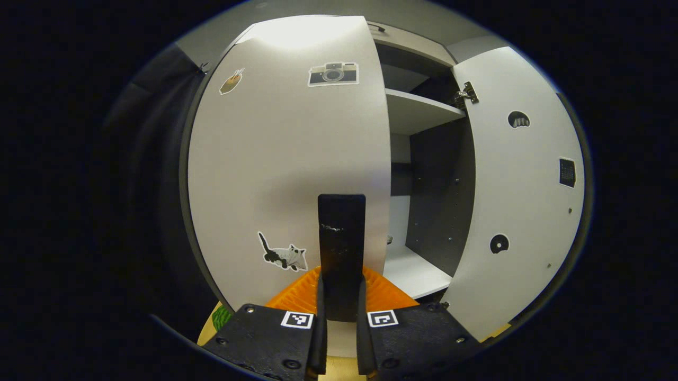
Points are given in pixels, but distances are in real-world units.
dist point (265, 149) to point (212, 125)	7 cm
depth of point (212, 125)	12 cm
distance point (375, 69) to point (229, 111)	15 cm
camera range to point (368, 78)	13 cm
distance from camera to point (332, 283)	11 cm
